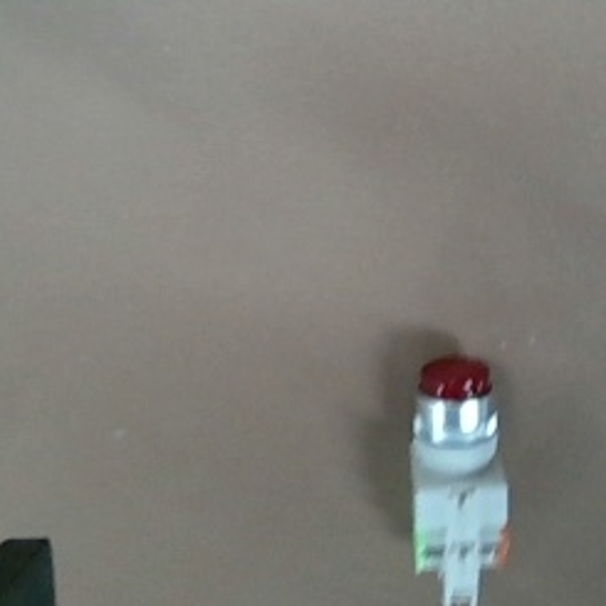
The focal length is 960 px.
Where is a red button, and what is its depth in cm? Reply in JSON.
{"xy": [456, 377], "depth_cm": 32.2}
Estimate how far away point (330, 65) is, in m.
0.307
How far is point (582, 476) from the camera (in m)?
0.353
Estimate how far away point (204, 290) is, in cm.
32.7
